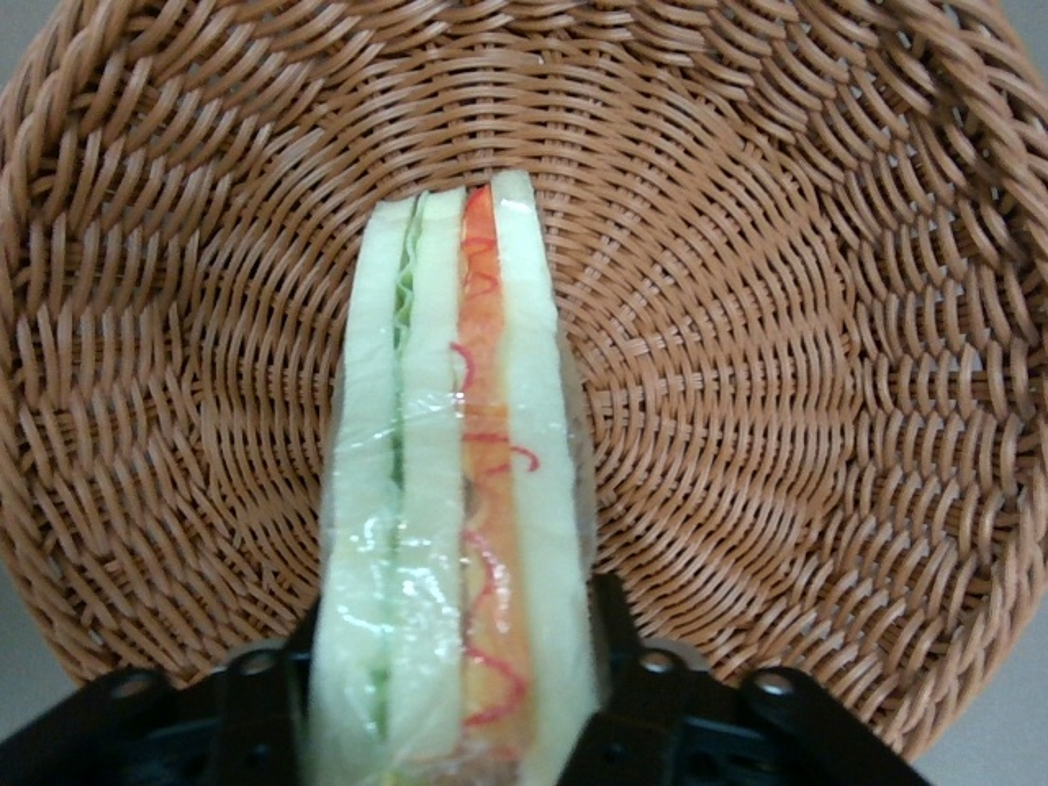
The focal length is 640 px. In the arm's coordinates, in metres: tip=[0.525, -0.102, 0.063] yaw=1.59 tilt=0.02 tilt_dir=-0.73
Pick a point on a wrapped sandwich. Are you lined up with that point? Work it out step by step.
Wrapped sandwich: pixel (459, 541)
Going straight down, the gripper lands at: (481, 604)
Gap right in the picture ≈ -0.001 m
Gap up in the picture ≈ 0.030 m
Picture right, in the arm's axes = (cos(yaw), sin(yaw)) = (cos(1.59), sin(1.59)) = (-0.019, 1.000)
Picture up, in the arm's axes = (-sin(yaw), cos(yaw)) = (-1.000, -0.019)
Move = gap right × picture right + gap up × picture up = -0.001 × (-0.019, 1.000) + 0.030 × (-1.000, -0.019) = (-0.030, -0.002) m
Target = tip + move = (0.525, -0.102) + (-0.030, -0.002) = (0.495, -0.104) m
Length of the move = √((-0.030)² + (-0.002)²) = 0.030 m
Lined up (within 0.02 m)? 0.030 ≥ 0.02, so no
